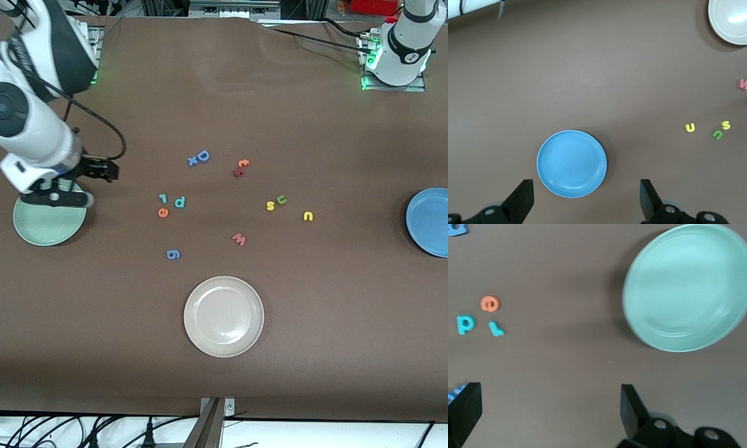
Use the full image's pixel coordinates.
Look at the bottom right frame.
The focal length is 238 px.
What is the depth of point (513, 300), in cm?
37.3
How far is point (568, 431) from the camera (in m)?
0.45
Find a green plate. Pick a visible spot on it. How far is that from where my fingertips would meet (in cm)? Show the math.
Where the fingertips would meet: pixel (553, 389), depth ≈ 16.4 cm
Green plate: pixel (690, 287), depth ≈ 36.9 cm
Forward = object depth − fingertip depth = 36.9 − 16.4 = 20.5 cm
Right of the fingertips ≈ 20.1 cm
Down from the fingertips ≈ -8.5 cm
Straight-line distance = √(forward² + right² + down²) = √(20.5² + 20.1² + (-8.5)²) = 29.9 cm
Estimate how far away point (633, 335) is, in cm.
39.6
